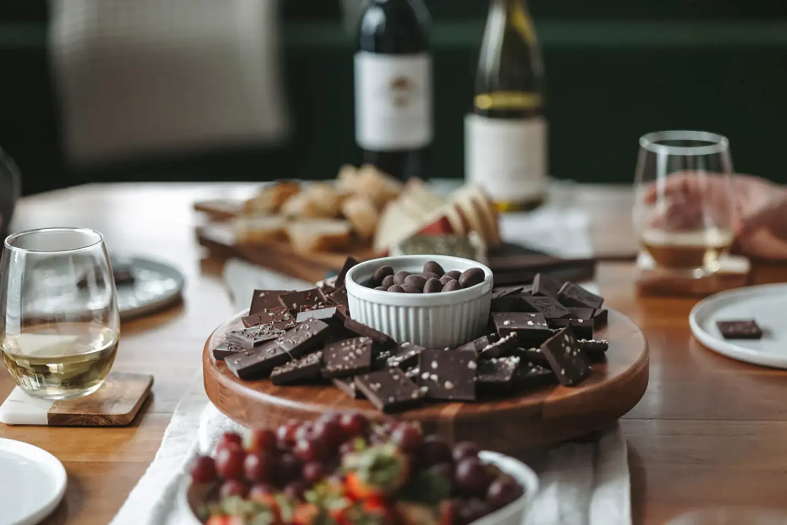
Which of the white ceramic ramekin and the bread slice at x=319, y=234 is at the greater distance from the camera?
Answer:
bread slice
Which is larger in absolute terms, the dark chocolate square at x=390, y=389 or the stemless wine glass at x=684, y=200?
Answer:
stemless wine glass
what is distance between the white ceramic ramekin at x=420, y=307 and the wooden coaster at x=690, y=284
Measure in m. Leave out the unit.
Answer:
0.37
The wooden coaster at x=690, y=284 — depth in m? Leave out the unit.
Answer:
1.24
